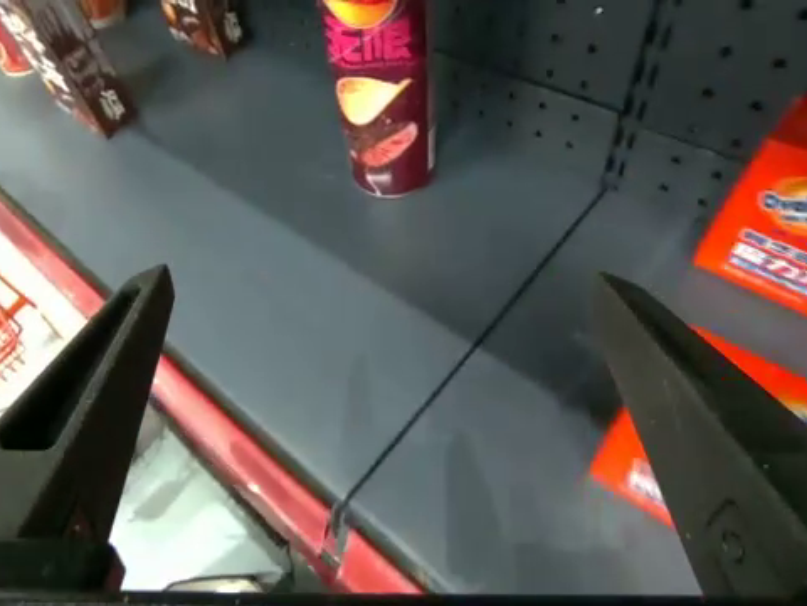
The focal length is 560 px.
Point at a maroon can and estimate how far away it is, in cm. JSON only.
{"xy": [375, 27], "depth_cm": 28.8}
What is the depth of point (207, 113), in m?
0.488
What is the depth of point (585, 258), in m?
0.343
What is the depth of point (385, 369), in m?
0.330
